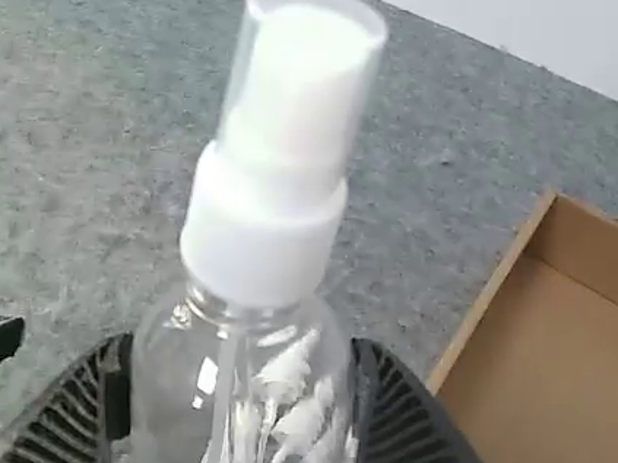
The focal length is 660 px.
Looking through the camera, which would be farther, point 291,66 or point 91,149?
point 91,149

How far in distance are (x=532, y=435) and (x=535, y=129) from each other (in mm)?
208

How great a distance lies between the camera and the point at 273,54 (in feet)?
0.28

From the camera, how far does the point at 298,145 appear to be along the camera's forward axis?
0.09m

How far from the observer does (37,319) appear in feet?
1.03

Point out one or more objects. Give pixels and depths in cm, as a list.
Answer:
- bottle [243,387]: 11.6 cm

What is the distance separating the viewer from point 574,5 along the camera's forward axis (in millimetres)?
469

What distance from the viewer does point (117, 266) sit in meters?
0.33

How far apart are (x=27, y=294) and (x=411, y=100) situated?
265 mm

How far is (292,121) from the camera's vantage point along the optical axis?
9.1 centimetres

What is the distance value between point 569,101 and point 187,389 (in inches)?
16.52

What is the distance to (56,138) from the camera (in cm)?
36.9

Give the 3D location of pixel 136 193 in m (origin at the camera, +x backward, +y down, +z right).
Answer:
(-0.356, -0.021, -0.094)

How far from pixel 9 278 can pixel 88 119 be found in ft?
0.35

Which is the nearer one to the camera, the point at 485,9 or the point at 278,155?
the point at 278,155

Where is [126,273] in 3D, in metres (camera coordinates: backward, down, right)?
(-0.331, 0.022, -0.093)

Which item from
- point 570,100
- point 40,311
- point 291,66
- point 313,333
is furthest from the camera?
point 570,100

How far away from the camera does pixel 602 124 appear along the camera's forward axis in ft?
1.50
